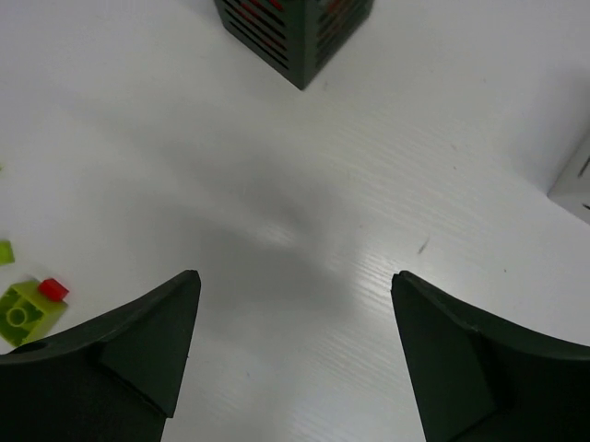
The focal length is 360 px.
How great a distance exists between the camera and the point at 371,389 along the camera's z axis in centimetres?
25.6

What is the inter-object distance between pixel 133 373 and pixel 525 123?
283 mm

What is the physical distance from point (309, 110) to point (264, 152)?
0.144ft

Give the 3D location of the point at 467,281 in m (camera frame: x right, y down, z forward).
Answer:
(0.118, 0.040, 0.256)

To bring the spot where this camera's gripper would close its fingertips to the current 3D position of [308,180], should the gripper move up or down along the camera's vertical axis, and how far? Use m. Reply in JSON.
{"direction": "up", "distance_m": 0.053}

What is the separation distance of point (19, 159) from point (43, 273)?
8.4cm

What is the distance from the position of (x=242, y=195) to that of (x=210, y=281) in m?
0.065

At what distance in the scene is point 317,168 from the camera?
25.7 cm

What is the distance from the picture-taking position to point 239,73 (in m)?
0.258

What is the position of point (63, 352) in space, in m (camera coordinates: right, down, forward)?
(-0.046, 0.025, 0.069)

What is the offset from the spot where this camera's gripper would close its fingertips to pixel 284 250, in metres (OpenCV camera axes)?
(-0.009, -0.004, 0.108)

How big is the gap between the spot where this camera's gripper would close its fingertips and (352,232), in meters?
0.116

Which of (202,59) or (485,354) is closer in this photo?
(485,354)

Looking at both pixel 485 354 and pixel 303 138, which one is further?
pixel 303 138

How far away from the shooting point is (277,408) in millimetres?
256

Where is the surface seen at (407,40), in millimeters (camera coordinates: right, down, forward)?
(75, -133, 257)

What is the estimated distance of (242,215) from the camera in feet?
0.844

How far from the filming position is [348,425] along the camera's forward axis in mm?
256

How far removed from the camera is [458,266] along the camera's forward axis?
25.6 centimetres

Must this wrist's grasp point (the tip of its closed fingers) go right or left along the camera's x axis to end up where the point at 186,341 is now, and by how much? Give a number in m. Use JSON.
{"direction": "left", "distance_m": 0.039}

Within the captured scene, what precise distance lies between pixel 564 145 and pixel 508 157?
0.135ft

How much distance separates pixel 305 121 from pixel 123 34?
5.75 inches

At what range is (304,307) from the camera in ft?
0.842

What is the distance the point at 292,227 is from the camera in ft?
0.843
